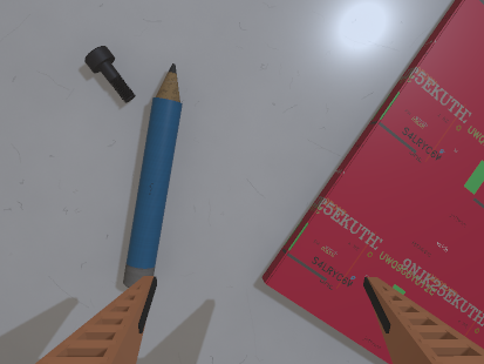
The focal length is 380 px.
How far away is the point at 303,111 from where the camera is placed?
0.246 metres

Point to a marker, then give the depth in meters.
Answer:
[154, 180], 0.221 meters

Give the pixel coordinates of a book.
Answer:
(439,183)

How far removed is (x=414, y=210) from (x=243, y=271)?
4.74 inches

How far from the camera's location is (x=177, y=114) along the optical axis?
0.731 feet

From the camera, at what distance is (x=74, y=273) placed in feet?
0.776

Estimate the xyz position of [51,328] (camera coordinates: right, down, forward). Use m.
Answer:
(-0.120, 0.091, 0.237)

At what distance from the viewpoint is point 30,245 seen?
0.760ft

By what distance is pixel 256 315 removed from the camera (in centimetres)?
25.4

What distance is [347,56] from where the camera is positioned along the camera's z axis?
0.247 m

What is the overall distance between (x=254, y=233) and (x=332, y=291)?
0.063 meters

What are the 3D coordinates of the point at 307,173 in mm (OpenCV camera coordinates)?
(43, -6, 250)

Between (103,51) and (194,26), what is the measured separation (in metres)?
0.056

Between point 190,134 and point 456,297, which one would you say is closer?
point 190,134

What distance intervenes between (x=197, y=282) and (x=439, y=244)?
0.541 feet

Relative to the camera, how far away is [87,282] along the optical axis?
0.238 m

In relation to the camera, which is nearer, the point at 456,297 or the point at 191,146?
the point at 191,146

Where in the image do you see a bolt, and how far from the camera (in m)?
(109, 72), 0.218 m

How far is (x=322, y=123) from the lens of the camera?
249 millimetres
